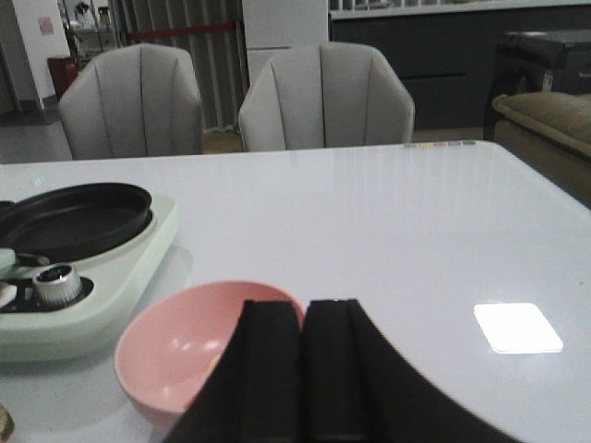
Next: pixel <397, 142> or pixel <304, 241>, which is closer to the camera?
=> pixel <304, 241>
Pixel <180, 276> and pixel <563, 357>: which one is nearer to the camera?
=> pixel <563, 357>
Say the depth of pixel <338, 78>.
=> around 1.320 metres
distance camera pixel <408, 247>
=> around 0.543 metres
